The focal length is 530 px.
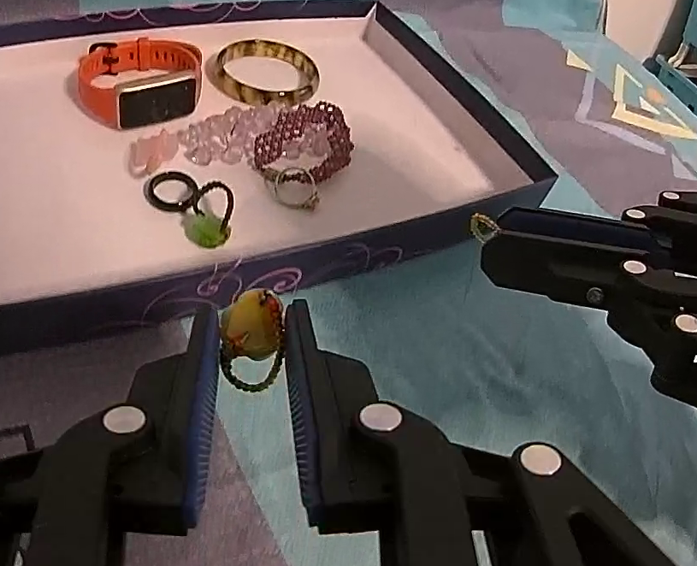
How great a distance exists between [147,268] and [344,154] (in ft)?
0.378

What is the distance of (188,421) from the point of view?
8.2 centimetres

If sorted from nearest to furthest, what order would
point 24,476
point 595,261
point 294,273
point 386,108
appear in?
point 24,476 < point 595,261 < point 294,273 < point 386,108

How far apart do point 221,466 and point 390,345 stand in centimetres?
8.0

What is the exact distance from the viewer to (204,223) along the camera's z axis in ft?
0.674

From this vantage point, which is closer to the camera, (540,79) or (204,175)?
(204,175)

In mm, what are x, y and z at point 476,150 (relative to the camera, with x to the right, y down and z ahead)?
(76, -74, 293)

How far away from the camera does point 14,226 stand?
181mm

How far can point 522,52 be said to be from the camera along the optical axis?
406mm

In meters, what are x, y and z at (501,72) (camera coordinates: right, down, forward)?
(0.123, -0.155, 0.371)

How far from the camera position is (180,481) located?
0.239 feet

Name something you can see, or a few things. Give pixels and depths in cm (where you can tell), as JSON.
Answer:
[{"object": "purple bracelet", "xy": [301, 143]}, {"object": "orange watch", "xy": [141, 87], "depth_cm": 21.7}, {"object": "bangle", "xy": [267, 70]}, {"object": "yellow bead ring", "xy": [250, 324]}]

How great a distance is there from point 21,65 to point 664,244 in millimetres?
312

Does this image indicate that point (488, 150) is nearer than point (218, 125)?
No

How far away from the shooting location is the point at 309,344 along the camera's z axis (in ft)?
0.343

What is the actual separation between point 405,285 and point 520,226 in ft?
0.231

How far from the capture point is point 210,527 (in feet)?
0.485

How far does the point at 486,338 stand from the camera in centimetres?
22.0
